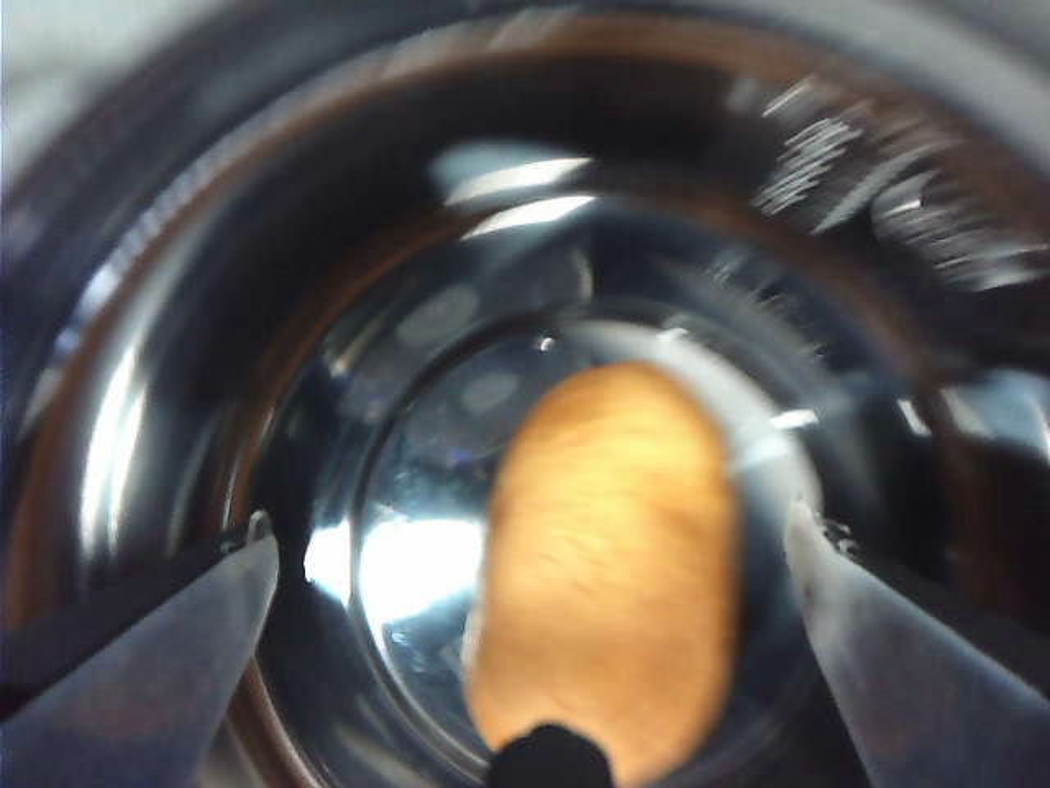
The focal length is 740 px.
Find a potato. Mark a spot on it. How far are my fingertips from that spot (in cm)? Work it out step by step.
Where the fingertips would meet: pixel (537, 534), depth: about 13.4 cm
Potato: pixel (607, 560), depth: about 14.3 cm
Ahead = object depth - fingertip depth = 14.3 - 13.4 = 0.9 cm
Right of the fingertips: about 1.4 cm
Down from the fingertips: about 0.7 cm
Distance = sqrt(ahead^2 + right^2 + down^2) = sqrt(0.9^2 + 1.4^2 + 0.7^2) = 1.8 cm
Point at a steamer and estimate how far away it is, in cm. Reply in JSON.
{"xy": [199, 329], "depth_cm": 16.0}
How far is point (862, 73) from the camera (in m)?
0.132
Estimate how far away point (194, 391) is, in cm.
16.8
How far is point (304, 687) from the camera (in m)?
0.195
